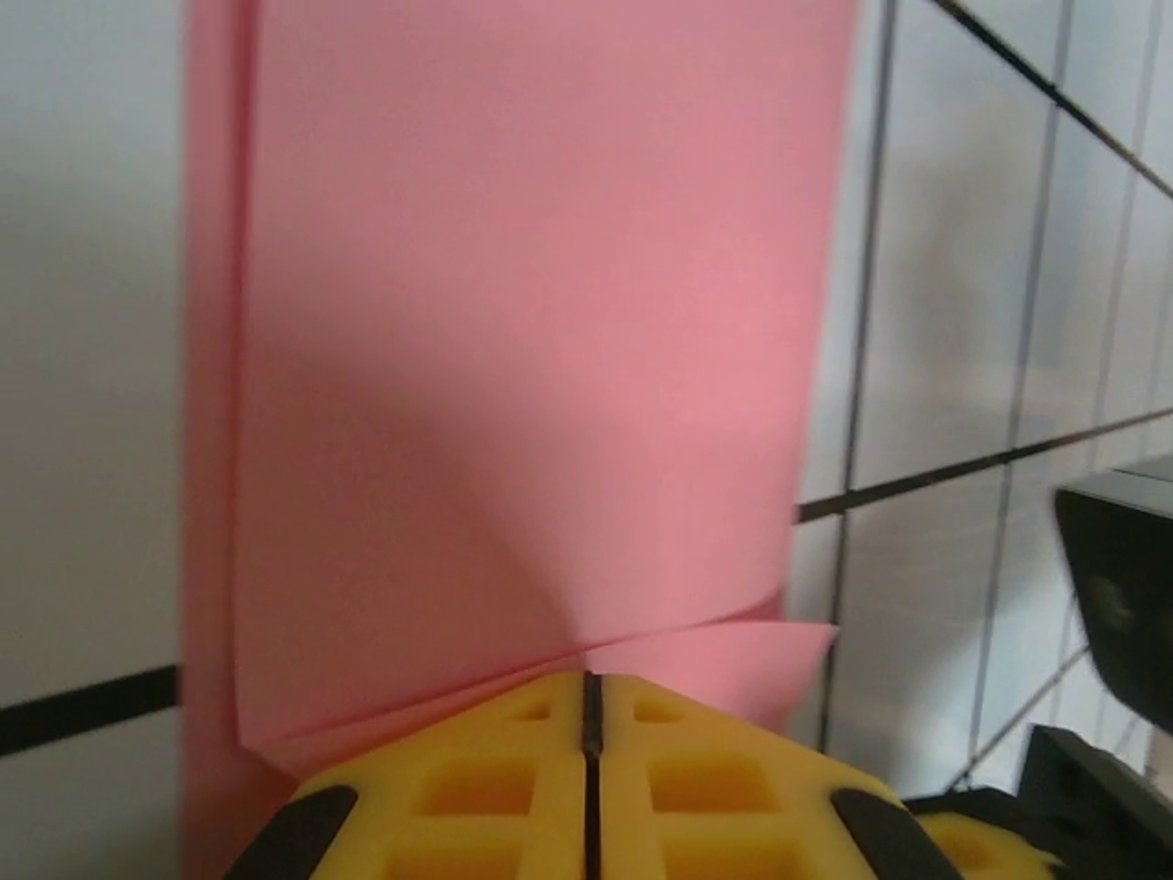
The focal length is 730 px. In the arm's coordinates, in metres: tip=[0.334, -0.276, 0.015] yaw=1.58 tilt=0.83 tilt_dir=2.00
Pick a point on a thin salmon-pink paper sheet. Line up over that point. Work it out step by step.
Thin salmon-pink paper sheet: pixel (510, 237)
Going straight down, the gripper lands at: (566, 694)
Offset right in the picture ~ -0.009 m
Offset up in the picture ~ 0.058 m
Picture right, in the arm's axes = (cos(yaw), sin(yaw)) = (cos(1.58), sin(1.58)) = (-0.009, 1.000)
Picture up, in the arm's axes = (-sin(yaw), cos(yaw)) = (-1.000, -0.009)
Move = offset right * picture right + offset up * picture up = -0.009 * (-0.009, 1.000) + 0.058 * (-1.000, -0.009) = (-0.058, -0.010) m
Goal = tip + move = (0.334, -0.276) + (-0.058, -0.010) = (0.276, -0.286) m
Distance to move = sqrt((-0.058)**2 + (-0.010)**2) = 0.059 m
Lined up already (within 0.02 m)? 0.059 >= 0.02, so no
